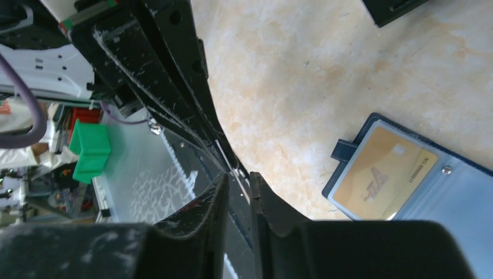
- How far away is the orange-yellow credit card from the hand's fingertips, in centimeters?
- approximately 15.3 centimeters
